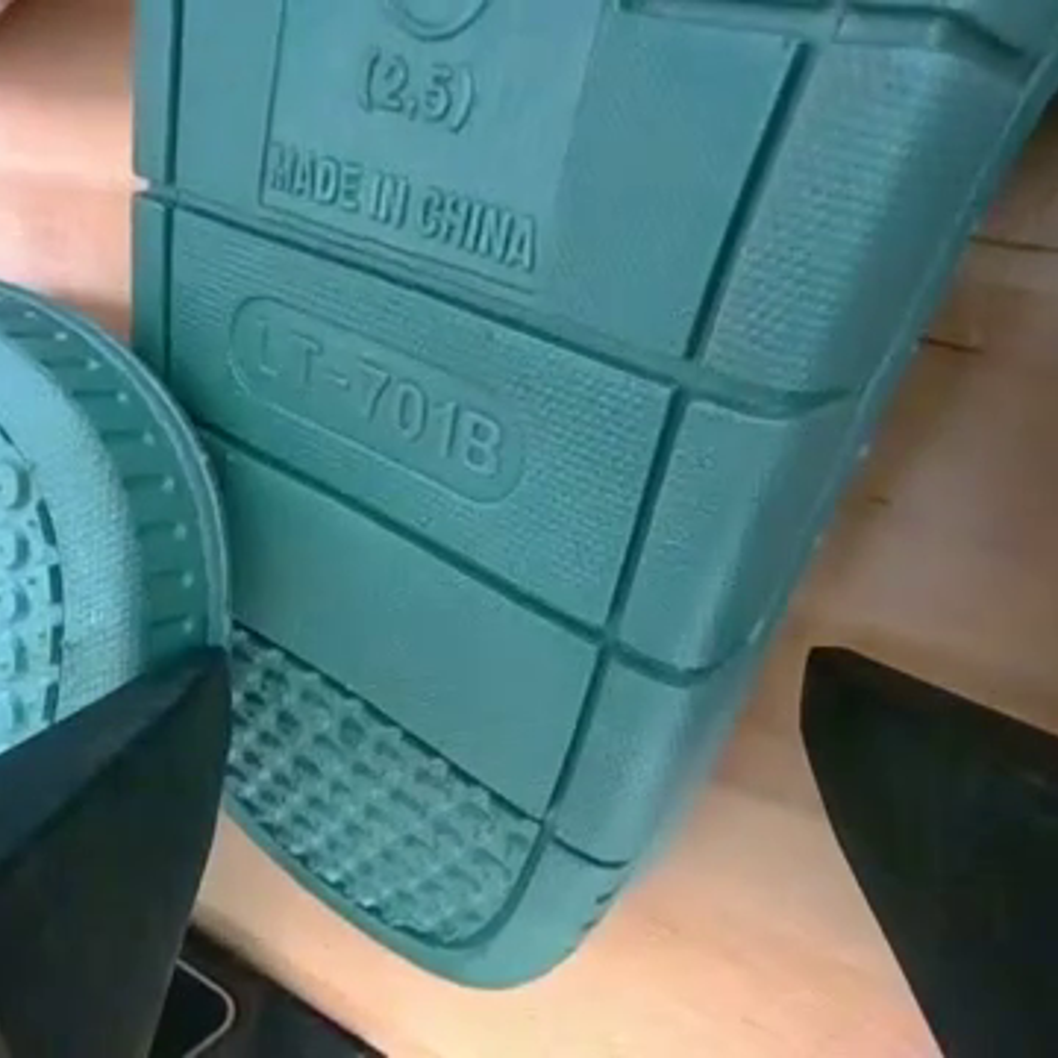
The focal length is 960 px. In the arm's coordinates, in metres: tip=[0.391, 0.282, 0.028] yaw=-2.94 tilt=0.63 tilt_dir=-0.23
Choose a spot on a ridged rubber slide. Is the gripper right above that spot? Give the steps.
Ridged rubber slide: at (548, 233)
Going straight down, the gripper lands at: (547, 687)
Offset right in the picture ≈ 0.010 m
Offset up in the picture ≈ 0.046 m
Picture right, in the arm's axes = (cos(yaw), sin(yaw)) = (cos(-2.94), sin(-2.94)) = (-0.980, -0.200)
Picture up, in the arm's axes = (-sin(yaw), cos(yaw)) = (0.200, -0.980)
Move = offset right * picture right + offset up * picture up = 0.010 * (-0.980, -0.200) + 0.046 * (0.200, -0.980) = (-0.001, -0.047) m
Goal = tip + move = (0.391, 0.282) + (-0.001, -0.047) = (0.390, 0.235) m
Distance to move = sqrt((-0.001)^2 + (-0.047)^2) = 0.047 m
Lined up (within 0.02 m)? 0.047 >= 0.02, so no
